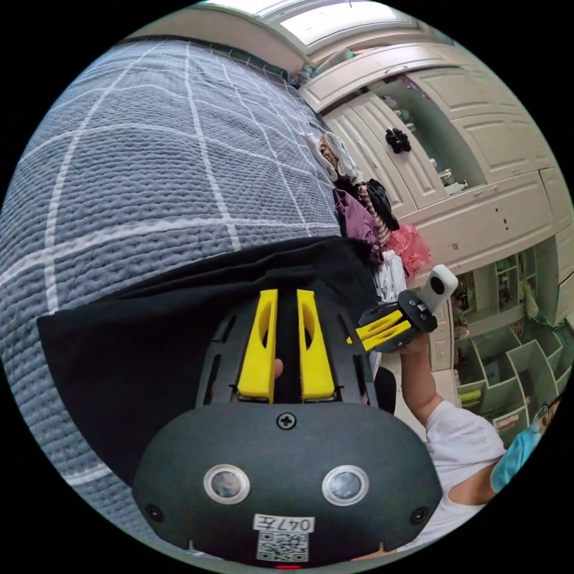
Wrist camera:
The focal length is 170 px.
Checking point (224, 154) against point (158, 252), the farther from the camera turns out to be point (224, 154).
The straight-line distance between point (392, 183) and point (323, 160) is 65.9 centimetres.
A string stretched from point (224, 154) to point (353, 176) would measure 55.6 centimetres.
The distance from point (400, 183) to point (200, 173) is 119.9 centimetres.
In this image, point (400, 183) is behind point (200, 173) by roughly 65.1 centimetres.
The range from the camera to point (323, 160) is 53.5 centimetres.
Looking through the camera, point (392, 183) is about 84.6 centimetres away.
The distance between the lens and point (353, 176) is 54.9 centimetres.
